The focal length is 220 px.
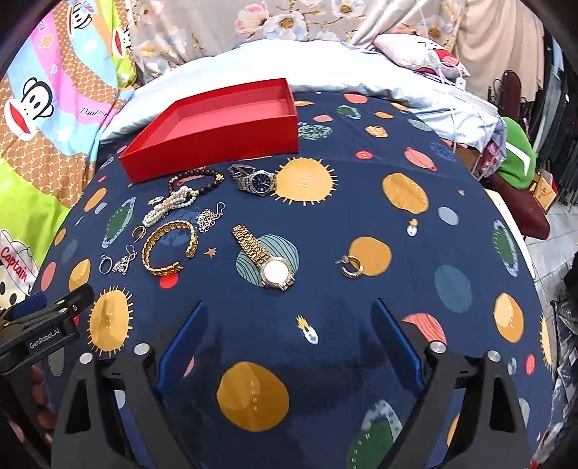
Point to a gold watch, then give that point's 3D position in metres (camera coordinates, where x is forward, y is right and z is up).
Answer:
(263, 258), at (0.170, -0.020, -0.012)

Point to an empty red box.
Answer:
(220, 126)

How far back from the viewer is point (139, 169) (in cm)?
23.8

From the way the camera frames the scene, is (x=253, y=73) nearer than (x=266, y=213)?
No

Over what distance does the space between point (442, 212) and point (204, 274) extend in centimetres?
23.2

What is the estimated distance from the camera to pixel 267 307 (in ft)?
0.49

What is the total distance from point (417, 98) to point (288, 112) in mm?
323

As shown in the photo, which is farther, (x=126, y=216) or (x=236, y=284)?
(x=126, y=216)

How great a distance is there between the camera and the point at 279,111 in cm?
34.6

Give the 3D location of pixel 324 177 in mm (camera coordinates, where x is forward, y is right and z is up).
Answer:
(224, 35, 68)

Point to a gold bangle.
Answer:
[167,247]

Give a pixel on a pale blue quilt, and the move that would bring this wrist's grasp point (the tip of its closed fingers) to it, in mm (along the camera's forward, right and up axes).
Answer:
(325,68), offset (358, 98, 531)

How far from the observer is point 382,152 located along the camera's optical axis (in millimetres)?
252

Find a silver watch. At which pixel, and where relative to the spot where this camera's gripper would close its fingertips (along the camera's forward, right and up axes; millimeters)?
(252,178), offset (78, -37, 98)

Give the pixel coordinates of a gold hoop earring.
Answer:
(352,266)

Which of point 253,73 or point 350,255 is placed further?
point 253,73

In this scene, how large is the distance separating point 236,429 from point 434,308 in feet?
0.53

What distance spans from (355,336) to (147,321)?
158 millimetres

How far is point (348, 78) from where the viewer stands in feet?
1.31

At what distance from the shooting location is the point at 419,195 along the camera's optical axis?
0.669ft

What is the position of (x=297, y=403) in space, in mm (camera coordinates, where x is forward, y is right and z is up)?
(110, 4, -98)

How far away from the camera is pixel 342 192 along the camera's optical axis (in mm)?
210

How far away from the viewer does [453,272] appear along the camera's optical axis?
5.91 inches
